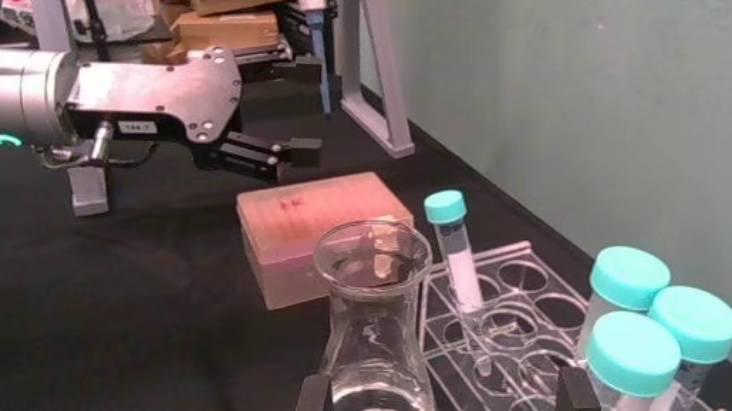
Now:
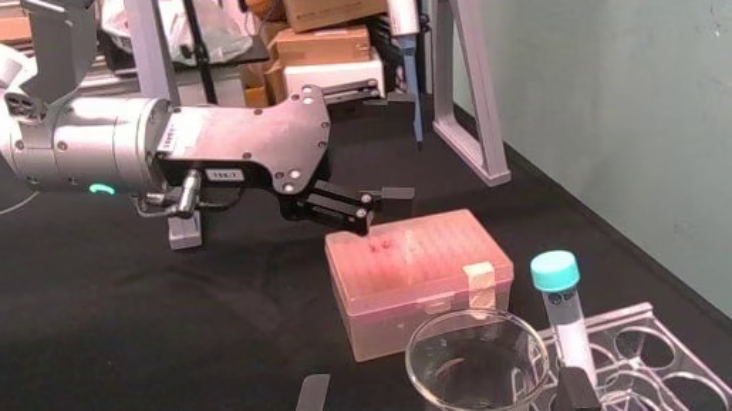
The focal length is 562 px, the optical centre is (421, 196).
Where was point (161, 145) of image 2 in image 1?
[71, 97]
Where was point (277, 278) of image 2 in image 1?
[188, 239]
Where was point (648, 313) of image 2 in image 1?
[527, 250]
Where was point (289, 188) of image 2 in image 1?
[202, 137]
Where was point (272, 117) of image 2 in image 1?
[184, 74]
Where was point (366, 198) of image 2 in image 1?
[276, 147]
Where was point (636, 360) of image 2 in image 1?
[516, 288]
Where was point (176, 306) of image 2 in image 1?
[84, 267]
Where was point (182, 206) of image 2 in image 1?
[95, 155]
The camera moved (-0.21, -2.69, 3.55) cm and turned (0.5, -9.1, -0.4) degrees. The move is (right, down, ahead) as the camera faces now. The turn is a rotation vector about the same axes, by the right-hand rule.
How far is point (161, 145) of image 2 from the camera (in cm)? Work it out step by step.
In image 1: (71, 97)
Lens distortion: small
Without the rotation = (71, 97) rotated by (-0.5, 9.1, 0.4) degrees = (186, 108)
Shift in y = 108 - 145 = -37 px
Pixels from centre = 108 - 196 = -88 px
Depth = (focal length * move down - pixels from centre * move ahead) / shift = (562 * (-2.69) - (-88) * 3.55) / (-37) = (-1511.78 - (-312.4)) / (-37) = -1199.38 / (-37) = 32.4 cm
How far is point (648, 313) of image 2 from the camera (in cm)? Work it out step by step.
In image 1: (527, 250)
Lens distortion: small
Without the rotation = (527, 250) rotated by (-0.5, 9.1, 0.4) degrees = (623, 259)
Shift in y = 259 - 313 = -54 px
Pixels from centre = 259 - 196 = 63 px
Depth = (focal length * move down - pixels from centre * move ahead) / shift = (562 * (-2.69) - 63 * 3.55) / (-54) = (-1511.78 - 223.65) / (-54) = -1735.43 / (-54) = 32.1 cm
